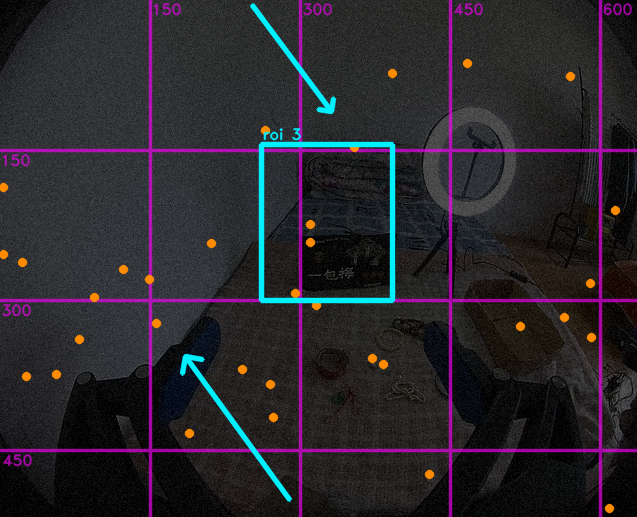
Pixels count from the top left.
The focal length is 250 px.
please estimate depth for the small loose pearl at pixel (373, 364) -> 16.0 in.
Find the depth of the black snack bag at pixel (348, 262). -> 23.3 in.
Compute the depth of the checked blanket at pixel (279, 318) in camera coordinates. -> 20.5 in.
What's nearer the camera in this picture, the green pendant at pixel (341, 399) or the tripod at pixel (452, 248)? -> The green pendant.
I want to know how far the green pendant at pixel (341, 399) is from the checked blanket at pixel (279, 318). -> 9.1 in.
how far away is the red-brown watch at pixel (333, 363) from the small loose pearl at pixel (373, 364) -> 2.9 in.
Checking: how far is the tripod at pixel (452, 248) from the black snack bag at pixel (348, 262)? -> 10.6 in.
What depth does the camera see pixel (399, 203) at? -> 52.3 in.
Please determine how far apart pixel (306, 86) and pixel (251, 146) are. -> 34.8 in.
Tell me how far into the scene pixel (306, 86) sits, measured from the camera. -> 50.0 in.
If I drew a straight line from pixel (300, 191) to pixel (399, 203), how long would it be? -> 22.9 in.
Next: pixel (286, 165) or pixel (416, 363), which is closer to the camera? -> Pixel (416, 363).
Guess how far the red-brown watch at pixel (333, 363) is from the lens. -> 16.3 in.
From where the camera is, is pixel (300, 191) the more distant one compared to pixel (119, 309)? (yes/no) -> Yes.
